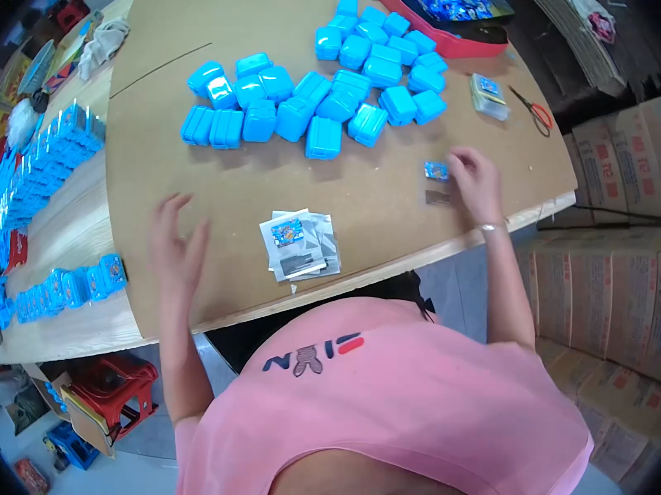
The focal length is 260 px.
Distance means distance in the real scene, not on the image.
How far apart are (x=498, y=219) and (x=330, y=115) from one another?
278 millimetres

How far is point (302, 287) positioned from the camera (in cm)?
36.3

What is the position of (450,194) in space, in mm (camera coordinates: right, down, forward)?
(196, -88, 380)

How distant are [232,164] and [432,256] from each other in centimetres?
34.6

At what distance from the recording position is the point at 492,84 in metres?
0.369

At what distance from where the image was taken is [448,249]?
0.386 m

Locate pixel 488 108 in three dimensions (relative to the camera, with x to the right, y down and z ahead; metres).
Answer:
(0.308, -0.274, 0.371)

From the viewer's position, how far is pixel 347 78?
1.070 feet

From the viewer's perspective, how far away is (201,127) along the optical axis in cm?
31.2

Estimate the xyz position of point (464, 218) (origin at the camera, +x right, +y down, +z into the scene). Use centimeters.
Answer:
(22.5, -4.9, 38.3)

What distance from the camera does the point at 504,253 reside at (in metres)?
0.293

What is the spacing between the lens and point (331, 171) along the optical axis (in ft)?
1.204

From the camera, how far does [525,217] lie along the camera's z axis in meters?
0.399

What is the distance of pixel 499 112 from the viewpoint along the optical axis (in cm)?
37.3

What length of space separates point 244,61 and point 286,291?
37.2 cm

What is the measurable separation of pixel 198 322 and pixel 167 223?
184 mm
